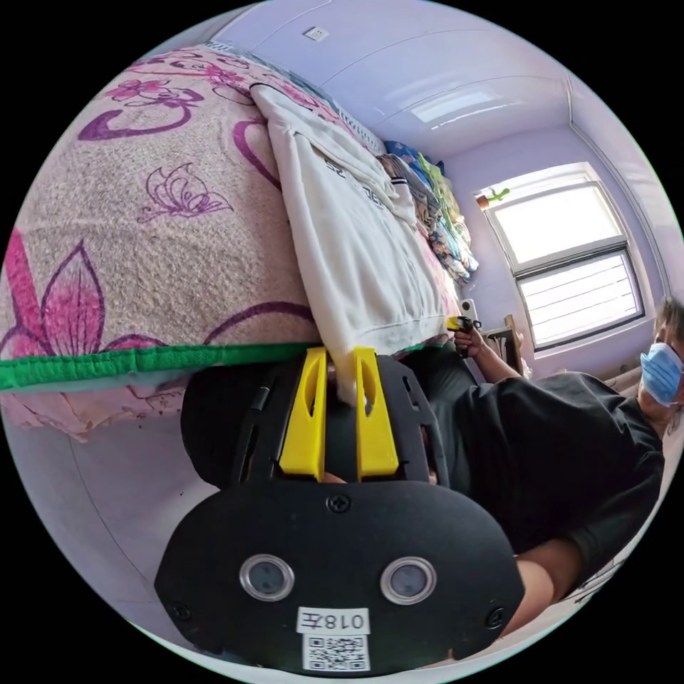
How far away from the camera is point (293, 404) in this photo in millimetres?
84

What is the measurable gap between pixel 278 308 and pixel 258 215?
3.18 inches

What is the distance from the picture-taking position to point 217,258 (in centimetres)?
10.7

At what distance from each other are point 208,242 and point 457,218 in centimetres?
151.8

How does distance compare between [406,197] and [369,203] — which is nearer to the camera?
[369,203]

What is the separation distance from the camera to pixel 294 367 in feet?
0.339

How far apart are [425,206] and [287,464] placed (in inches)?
38.63

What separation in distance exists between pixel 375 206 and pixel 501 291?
143.8 centimetres

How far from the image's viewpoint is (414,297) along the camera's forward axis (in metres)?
0.376

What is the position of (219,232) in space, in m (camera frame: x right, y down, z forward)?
(-0.084, -0.077, 0.105)

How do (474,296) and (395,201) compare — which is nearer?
(395,201)

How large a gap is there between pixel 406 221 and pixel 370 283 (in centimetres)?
46.8

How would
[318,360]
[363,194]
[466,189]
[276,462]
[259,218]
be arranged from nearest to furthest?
[276,462] → [318,360] → [259,218] → [363,194] → [466,189]

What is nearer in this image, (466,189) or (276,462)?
(276,462)

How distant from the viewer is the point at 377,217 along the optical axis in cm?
34.7

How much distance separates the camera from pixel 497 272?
4.062 ft

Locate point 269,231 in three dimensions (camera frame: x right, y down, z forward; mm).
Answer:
(-61, -95, 142)

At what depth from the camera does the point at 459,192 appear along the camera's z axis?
4.159 feet

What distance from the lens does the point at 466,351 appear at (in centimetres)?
61.6

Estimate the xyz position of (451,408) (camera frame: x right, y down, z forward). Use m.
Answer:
(0.213, 0.122, 0.355)

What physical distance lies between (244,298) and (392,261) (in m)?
0.289

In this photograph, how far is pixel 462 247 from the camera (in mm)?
1048

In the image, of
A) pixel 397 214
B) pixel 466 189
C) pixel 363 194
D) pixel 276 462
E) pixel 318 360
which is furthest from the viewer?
pixel 466 189
